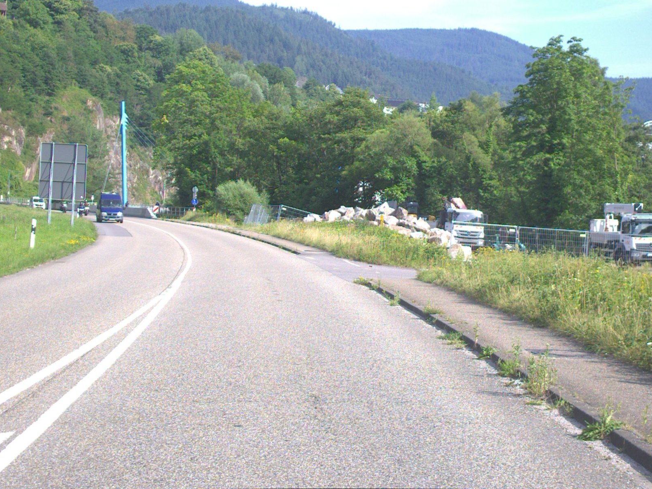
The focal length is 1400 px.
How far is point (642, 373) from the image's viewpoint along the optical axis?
13.8 metres

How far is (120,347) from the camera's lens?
53.9 feet

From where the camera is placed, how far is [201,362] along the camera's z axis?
14838 millimetres

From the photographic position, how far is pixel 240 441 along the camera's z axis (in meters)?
9.85

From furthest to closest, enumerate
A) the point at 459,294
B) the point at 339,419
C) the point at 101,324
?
the point at 459,294 → the point at 101,324 → the point at 339,419

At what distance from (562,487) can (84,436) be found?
346 cm

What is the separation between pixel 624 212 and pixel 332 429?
233 ft

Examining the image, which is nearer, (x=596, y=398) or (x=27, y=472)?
(x=27, y=472)

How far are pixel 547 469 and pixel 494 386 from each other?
4274 mm

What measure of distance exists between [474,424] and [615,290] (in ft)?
28.1

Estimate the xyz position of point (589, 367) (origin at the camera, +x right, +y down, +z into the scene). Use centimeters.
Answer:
(271, 126, 1433)

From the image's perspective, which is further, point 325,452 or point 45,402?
point 45,402

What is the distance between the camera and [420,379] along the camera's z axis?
13.7 m

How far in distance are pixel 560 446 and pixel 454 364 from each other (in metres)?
5.26

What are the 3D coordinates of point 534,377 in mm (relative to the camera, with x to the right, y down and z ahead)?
(1973, 1250, 13202)

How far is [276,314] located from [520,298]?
12.8ft

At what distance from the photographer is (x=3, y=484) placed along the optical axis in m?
8.12

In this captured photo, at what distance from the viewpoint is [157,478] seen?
27.4ft

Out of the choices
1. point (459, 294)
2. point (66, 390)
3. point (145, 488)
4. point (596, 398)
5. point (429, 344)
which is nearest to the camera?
point (145, 488)

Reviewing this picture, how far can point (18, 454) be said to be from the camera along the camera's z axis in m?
9.14

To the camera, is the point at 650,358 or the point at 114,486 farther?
the point at 650,358

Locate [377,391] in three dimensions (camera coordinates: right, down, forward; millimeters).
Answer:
(475, 1337, 12773)

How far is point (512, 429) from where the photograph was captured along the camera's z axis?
10.4 metres
